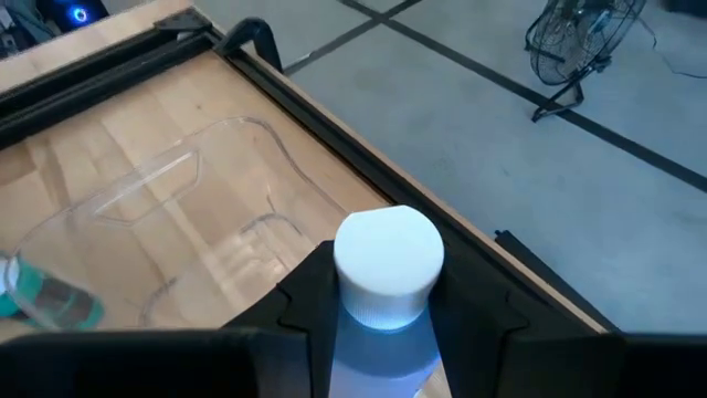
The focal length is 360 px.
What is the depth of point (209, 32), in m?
0.48
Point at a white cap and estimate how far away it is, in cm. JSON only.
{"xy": [389, 247], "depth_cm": 8.8}
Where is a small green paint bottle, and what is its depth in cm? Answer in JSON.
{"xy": [72, 309], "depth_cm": 25.9}
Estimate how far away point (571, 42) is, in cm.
141.0
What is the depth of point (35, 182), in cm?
36.9
